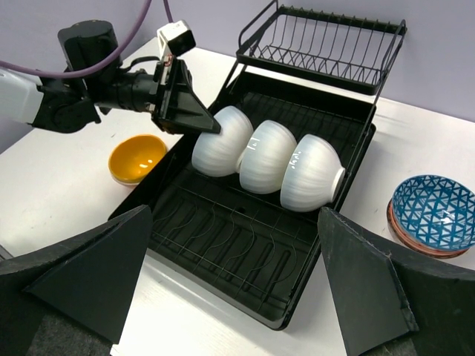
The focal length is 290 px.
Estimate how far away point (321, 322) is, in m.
0.417
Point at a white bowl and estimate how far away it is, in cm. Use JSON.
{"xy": [271, 146], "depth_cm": 41.7}
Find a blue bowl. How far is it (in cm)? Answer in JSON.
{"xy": [433, 205], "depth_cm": 45.1}
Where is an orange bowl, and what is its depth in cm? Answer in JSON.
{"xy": [136, 156], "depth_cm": 59.3}
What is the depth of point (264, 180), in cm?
42.8
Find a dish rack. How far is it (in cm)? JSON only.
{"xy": [249, 250], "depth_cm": 46.4}
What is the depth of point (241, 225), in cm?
49.1
